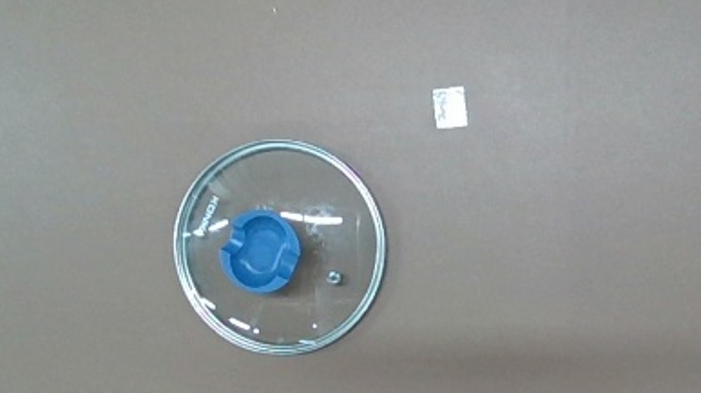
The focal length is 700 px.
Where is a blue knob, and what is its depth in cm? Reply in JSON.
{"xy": [261, 256], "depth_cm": 52.1}
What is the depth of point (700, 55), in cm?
52.6
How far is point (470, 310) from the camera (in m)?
0.557
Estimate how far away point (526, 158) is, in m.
0.543
